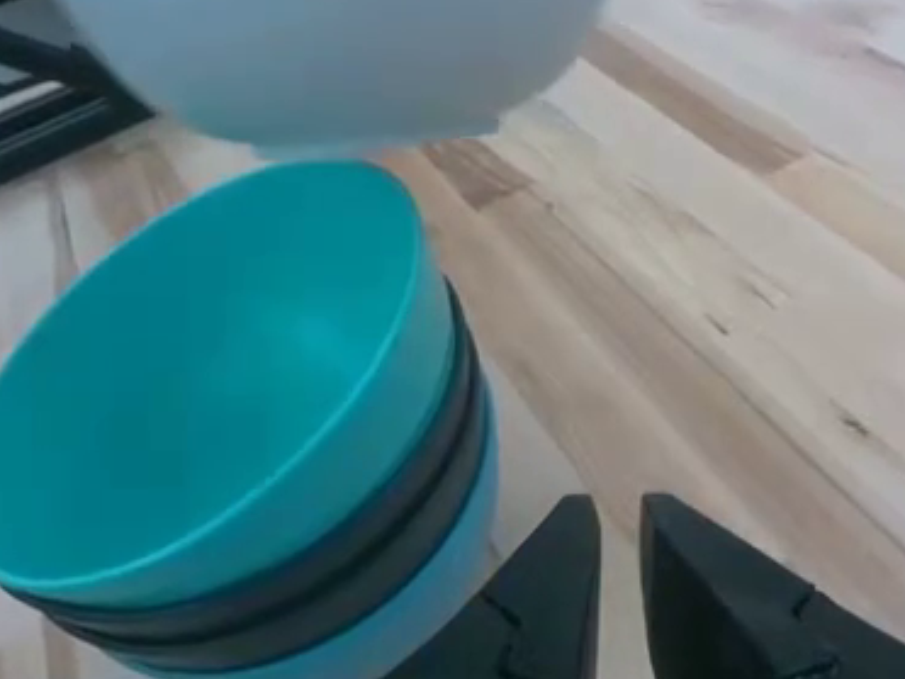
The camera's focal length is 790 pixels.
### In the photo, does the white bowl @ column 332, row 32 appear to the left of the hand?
yes

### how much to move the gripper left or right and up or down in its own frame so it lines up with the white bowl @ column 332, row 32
left by 0.053 m and up by 0.067 m

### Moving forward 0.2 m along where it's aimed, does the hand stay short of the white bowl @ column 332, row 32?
no

